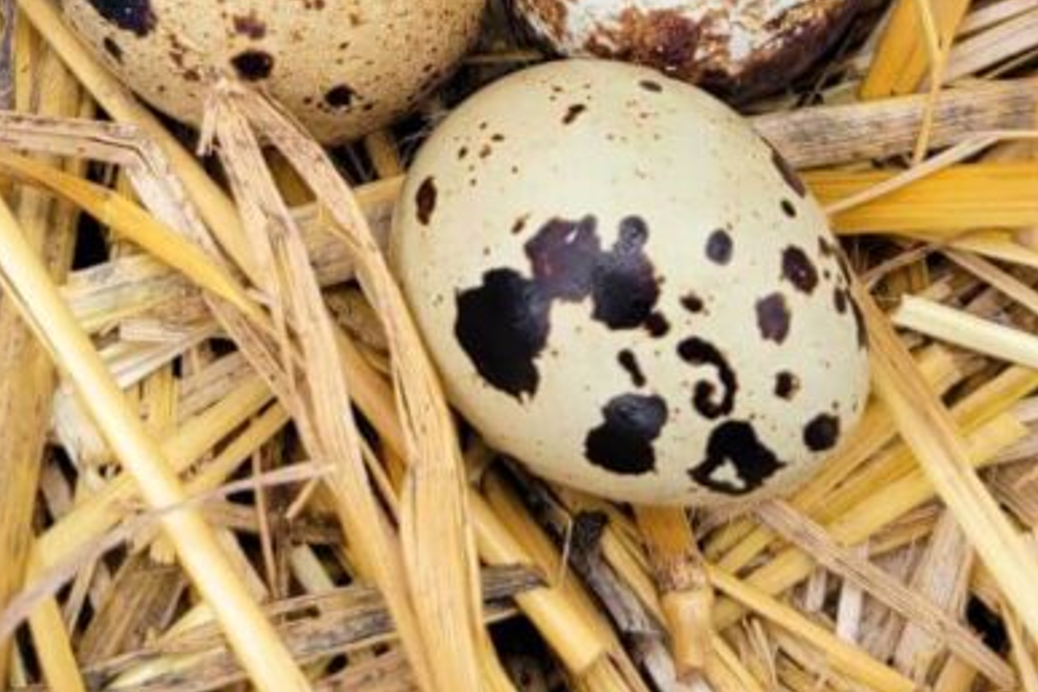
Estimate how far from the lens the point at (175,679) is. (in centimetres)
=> The camera sees the point at (175,679) at a depth of 20.8 centimetres.
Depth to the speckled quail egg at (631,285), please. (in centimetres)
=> In camera coordinates, the speckled quail egg at (631,285) has a depth of 20.2 centimetres.
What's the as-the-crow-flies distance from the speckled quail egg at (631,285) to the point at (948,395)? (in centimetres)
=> As the crow flies, the speckled quail egg at (631,285) to the point at (948,395) is 3.6 centimetres.
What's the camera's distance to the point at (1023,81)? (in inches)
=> In camera coordinates, the point at (1023,81) has a depth of 8.8 inches.
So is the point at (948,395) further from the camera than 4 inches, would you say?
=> Yes
